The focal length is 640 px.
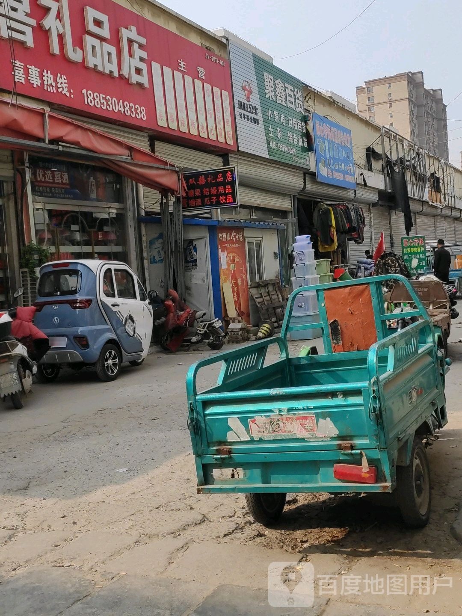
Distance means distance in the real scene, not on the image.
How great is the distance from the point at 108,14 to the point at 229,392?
11.2 metres

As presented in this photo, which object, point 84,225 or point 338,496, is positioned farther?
point 84,225

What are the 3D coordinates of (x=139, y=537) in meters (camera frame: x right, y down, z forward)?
(-0.62, 1.57, 4.39)

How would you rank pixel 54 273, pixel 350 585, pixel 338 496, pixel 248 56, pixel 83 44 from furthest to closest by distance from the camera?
1. pixel 248 56
2. pixel 83 44
3. pixel 54 273
4. pixel 338 496
5. pixel 350 585

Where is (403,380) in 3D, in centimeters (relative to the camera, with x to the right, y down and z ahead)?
(112, 47, 416)

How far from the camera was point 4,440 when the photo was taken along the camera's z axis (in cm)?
725

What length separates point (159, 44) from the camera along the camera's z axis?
14.9 meters

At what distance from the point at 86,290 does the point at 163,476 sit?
539cm

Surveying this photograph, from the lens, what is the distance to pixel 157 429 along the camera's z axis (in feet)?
23.9

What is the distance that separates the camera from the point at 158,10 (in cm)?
1529

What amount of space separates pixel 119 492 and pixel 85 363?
18.2 feet

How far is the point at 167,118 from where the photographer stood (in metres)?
15.1

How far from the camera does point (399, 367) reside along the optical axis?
13.6 feet

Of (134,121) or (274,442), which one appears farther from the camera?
(134,121)

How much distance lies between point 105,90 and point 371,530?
1122 cm

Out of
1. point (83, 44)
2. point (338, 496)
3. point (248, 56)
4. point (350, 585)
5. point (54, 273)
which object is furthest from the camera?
point (248, 56)

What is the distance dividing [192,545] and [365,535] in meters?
1.13

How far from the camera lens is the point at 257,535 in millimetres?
4309

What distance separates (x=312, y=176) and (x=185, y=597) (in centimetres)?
2173

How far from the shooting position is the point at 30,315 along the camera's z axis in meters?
9.68

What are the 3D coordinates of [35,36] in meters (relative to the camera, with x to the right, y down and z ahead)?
(-3.48, -4.85, 11.46)

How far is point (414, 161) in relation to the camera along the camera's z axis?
36.2m
